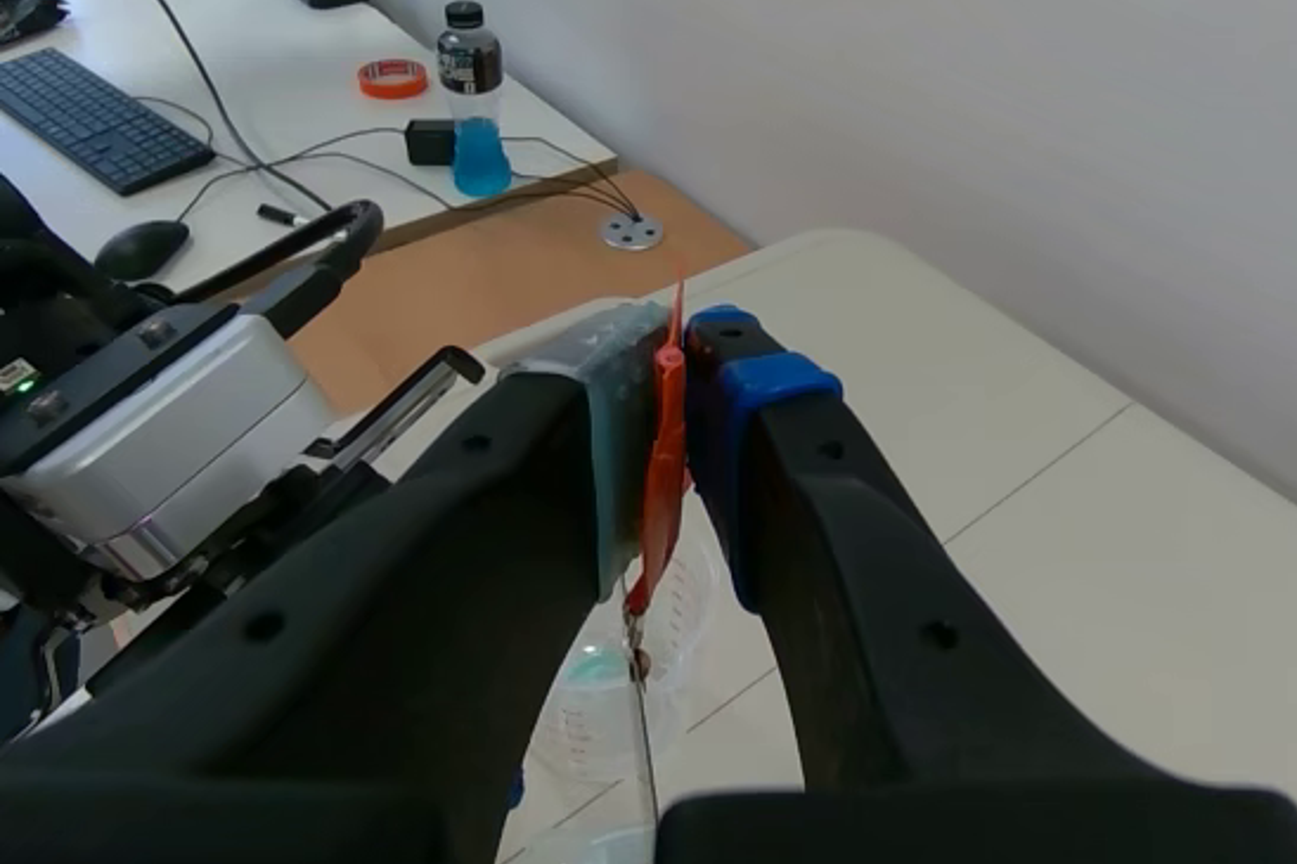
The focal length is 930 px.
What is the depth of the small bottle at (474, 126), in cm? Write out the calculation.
Physical span ~ 23.3 cm
Edges: (466, 2), (479, 196)
Apparent span = sqrt((479 - 466)**2 + (196 - 2)**2) = 194 px
Depth = focal length * physical span / apparent span = 930 * 23.3 / 194 = 111.7 cm
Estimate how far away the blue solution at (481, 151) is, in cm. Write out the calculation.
Physical span ~ 9.7 cm
Edges: (481, 117), (481, 197)
Apparent span = 197 - 117 = 80 px
Depth = focal length * physical span / apparent span = 930 * 9.7 / 80 = 112.8 cm
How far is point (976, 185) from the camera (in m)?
0.83
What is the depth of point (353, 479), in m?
0.23
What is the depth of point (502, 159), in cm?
114.5
